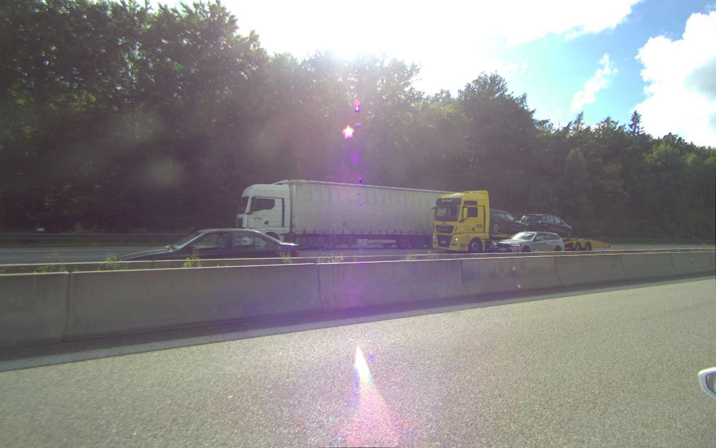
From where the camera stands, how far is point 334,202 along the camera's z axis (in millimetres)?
22632

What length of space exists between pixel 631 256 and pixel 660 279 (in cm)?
104

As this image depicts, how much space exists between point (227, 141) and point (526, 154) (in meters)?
46.8

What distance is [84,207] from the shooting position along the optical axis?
2835cm

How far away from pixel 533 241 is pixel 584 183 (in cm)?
5078

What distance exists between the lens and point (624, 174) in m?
69.2

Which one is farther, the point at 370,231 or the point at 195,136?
the point at 195,136

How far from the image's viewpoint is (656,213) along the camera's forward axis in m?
73.2

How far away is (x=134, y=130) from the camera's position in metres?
35.9

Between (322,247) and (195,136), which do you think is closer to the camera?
(322,247)

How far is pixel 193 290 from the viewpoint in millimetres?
5458

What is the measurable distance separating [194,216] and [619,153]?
77.2m

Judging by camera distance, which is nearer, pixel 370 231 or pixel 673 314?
pixel 673 314

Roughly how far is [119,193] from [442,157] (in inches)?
1483

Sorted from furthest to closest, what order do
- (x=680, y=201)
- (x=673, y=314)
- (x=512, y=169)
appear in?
(x=680, y=201), (x=512, y=169), (x=673, y=314)

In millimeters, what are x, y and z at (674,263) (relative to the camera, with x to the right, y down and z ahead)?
(11695, 1327, 13702)

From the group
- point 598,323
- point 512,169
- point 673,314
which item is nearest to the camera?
point 598,323

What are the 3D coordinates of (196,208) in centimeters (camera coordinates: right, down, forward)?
(-1669, -173, 3727)

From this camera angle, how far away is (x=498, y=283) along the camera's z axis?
8.71 m

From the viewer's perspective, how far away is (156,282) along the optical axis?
5.24m

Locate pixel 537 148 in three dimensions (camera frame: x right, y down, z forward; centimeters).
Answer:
(3112, -1324, 6454)

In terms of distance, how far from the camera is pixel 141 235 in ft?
75.4

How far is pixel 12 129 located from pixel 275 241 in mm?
35529
